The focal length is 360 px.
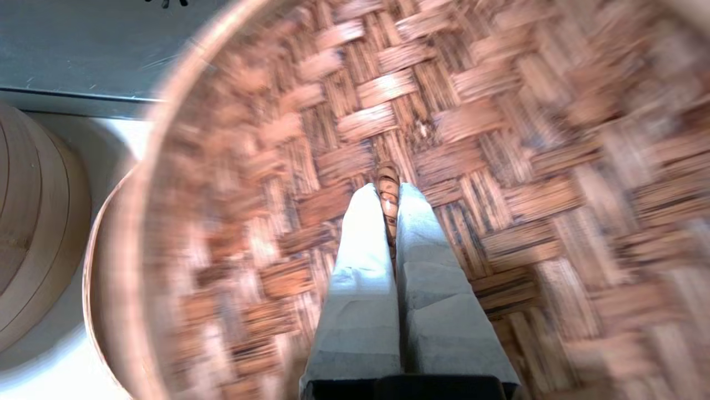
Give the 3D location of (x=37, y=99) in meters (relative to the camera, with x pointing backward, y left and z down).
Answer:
(-0.418, 0.378, -0.122)

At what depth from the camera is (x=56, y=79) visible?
431 mm

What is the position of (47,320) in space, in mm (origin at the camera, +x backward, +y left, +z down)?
(-342, 300, 114)

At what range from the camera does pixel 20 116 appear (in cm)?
33.0

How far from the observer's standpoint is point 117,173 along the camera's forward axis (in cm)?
37.6

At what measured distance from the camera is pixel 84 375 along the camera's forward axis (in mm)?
334

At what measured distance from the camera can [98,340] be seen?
27.7 cm

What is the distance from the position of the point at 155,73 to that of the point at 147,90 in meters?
0.025

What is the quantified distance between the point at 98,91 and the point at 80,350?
0.293 metres

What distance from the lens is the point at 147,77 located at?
0.432 m

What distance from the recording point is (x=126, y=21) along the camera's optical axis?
45.3 cm

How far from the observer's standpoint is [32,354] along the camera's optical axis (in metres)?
0.336

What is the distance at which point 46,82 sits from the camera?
429mm

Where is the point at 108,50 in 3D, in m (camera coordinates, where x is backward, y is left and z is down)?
(-0.442, 0.311, -0.189)
